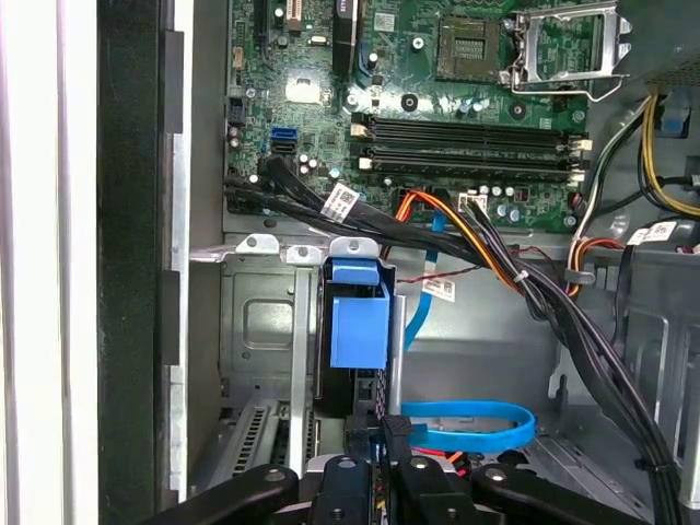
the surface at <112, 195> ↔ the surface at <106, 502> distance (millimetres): 101
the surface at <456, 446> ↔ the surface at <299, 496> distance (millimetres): 77
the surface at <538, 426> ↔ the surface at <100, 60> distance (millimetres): 349
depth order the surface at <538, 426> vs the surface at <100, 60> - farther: surface at <538, 426>
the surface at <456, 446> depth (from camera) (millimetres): 162
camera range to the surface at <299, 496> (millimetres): 108
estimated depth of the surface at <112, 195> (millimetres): 134
